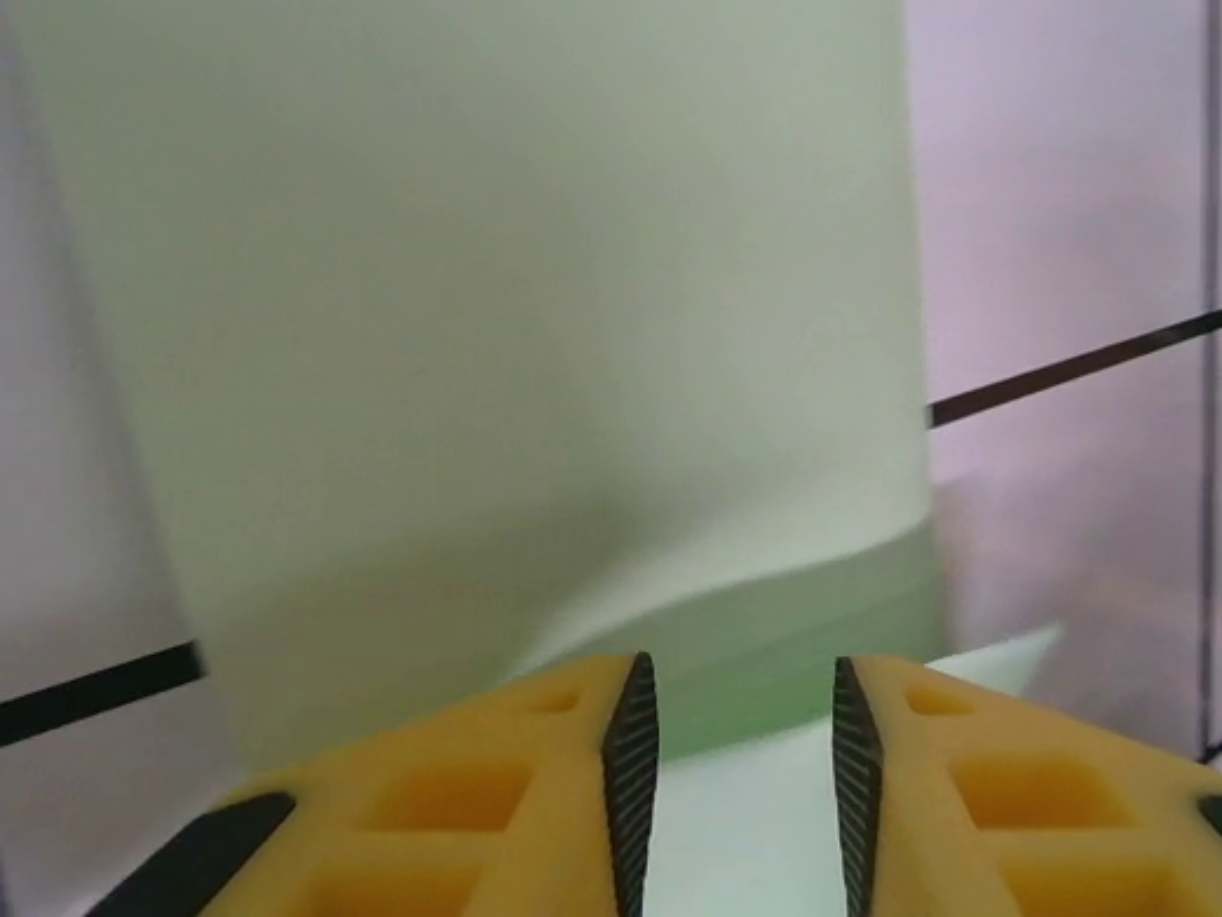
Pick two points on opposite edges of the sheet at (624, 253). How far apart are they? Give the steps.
True size ~ 10.0 cm
Edges: (90, 291), (916, 233)
Apparent size = sqrt((916 - 90)**2 + (291 - 233)**2) = 828 px
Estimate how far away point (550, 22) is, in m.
0.100
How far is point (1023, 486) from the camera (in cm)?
15.7
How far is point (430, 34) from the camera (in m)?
0.093
